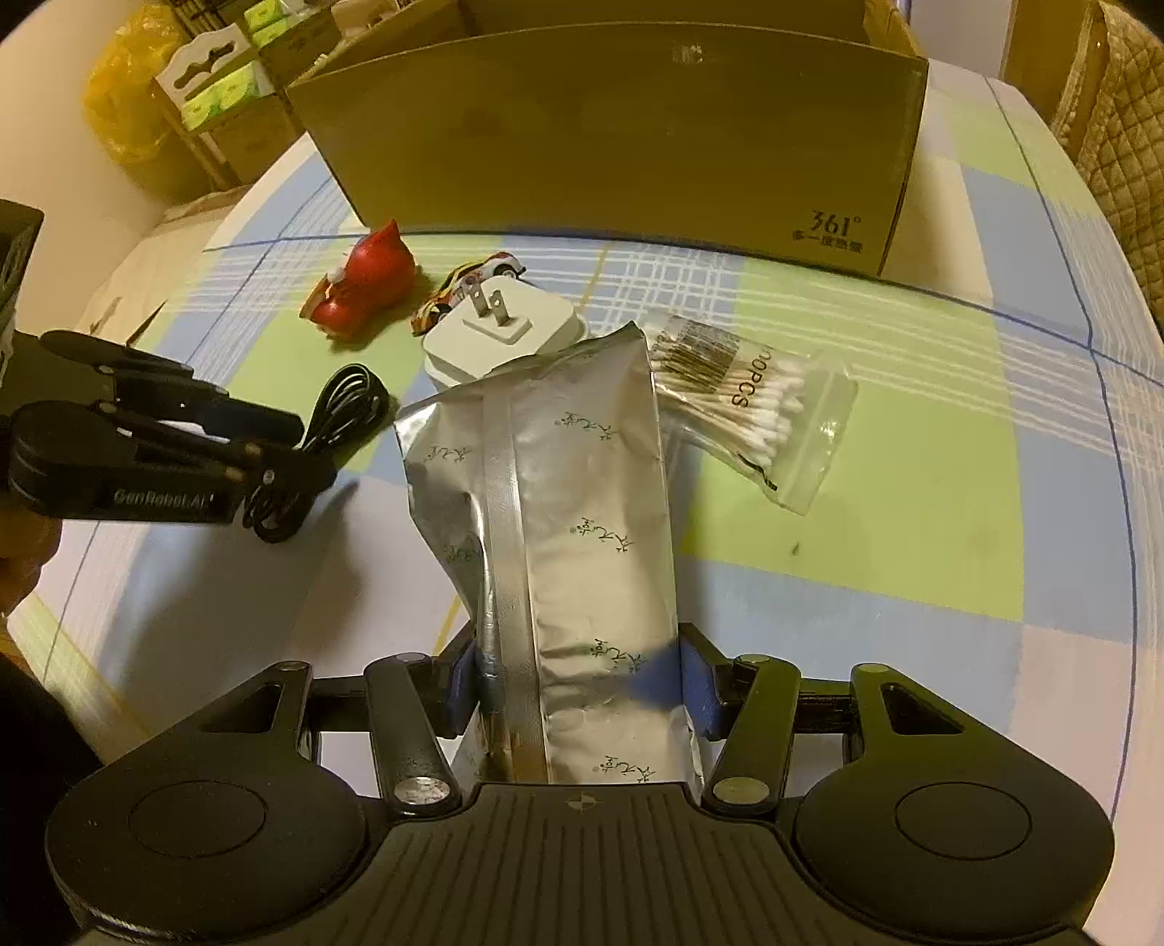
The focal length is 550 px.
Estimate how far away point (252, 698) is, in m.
0.07
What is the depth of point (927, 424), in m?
0.20
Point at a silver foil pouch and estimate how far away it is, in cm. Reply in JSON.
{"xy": [568, 525], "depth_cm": 12.5}
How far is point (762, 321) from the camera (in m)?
0.24
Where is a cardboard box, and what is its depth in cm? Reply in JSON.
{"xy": [619, 131], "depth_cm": 21.3}
